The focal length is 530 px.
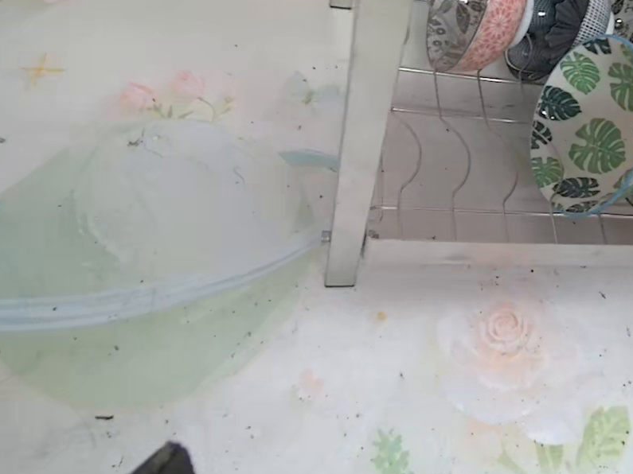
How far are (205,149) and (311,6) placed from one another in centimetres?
17.5

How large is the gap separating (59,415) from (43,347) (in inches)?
1.54

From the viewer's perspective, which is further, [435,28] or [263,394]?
[435,28]

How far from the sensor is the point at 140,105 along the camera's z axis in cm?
44.7

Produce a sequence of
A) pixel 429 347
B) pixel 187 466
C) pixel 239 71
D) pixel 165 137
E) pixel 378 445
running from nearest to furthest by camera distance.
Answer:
pixel 187 466, pixel 378 445, pixel 429 347, pixel 165 137, pixel 239 71

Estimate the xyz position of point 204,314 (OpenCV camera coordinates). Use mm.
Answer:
(-64, 43, 377)

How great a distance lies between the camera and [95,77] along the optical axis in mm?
457

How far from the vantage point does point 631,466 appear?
1.076ft

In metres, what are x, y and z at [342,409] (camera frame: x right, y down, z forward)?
(0.020, 0.098, 0.350)

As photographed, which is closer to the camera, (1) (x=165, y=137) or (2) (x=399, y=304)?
(2) (x=399, y=304)

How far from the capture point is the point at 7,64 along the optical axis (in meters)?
0.459

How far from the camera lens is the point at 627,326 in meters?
0.370

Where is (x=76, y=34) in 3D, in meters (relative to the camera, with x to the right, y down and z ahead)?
(-0.181, -0.153, 0.475)

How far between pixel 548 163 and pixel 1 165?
0.380m

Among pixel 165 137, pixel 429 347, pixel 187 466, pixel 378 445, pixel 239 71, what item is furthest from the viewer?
pixel 239 71

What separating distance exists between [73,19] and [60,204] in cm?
16.4

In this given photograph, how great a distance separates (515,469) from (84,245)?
304 millimetres

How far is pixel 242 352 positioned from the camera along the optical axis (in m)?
0.365

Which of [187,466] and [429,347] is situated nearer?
[187,466]

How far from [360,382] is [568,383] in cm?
14.3

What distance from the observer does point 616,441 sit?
335 mm

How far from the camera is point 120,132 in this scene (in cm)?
43.5

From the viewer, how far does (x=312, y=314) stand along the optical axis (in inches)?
14.80
